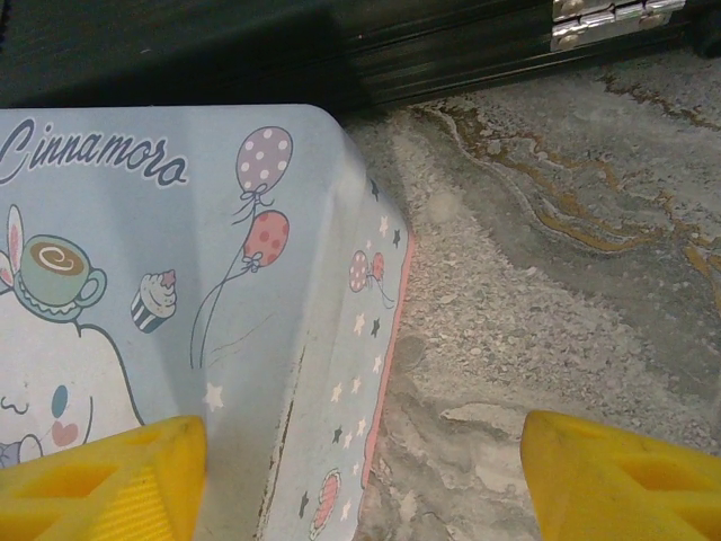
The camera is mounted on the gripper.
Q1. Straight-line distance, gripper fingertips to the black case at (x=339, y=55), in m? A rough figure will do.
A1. Approximately 0.11 m.

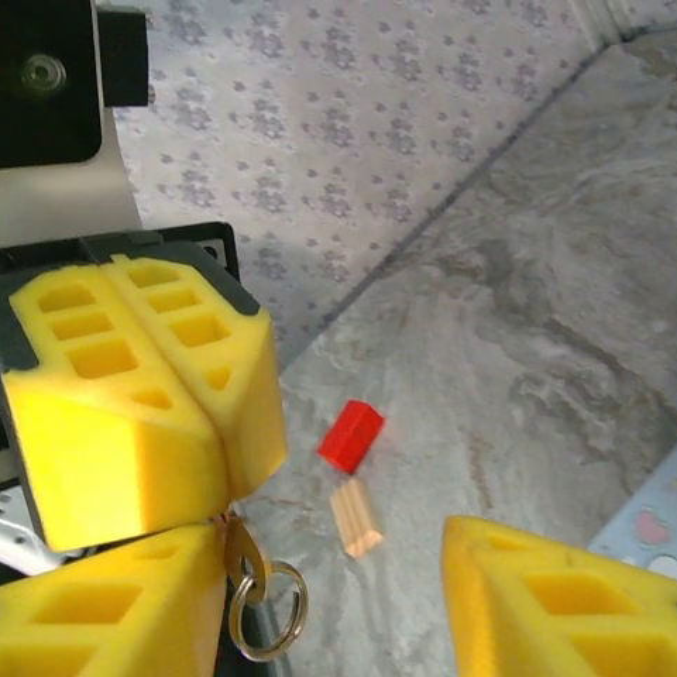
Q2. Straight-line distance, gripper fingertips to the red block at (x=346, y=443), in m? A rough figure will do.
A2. Approximately 0.40 m.

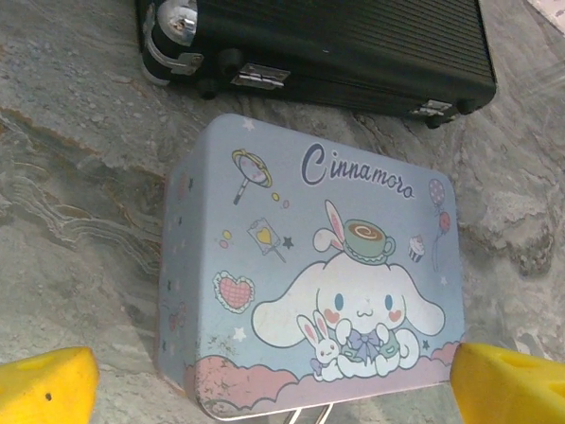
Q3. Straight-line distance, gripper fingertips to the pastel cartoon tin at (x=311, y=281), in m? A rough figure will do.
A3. Approximately 0.08 m.

